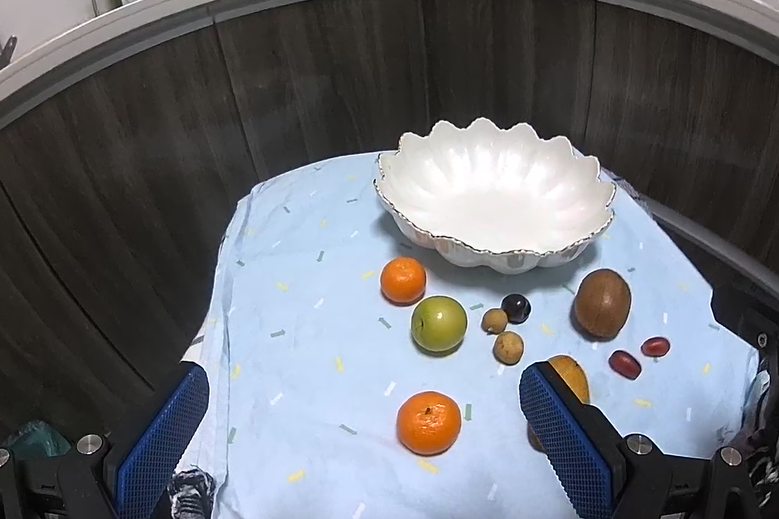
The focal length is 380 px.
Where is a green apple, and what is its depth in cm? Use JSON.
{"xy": [438, 323], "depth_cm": 29.7}
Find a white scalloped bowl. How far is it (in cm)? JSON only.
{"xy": [493, 201], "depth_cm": 46.5}
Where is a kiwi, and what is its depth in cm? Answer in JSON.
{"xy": [602, 301], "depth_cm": 27.9}
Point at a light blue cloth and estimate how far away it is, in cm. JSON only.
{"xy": [338, 504], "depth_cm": 22.7}
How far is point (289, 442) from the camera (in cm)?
26.7
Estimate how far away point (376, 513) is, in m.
0.219
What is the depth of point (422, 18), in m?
0.691
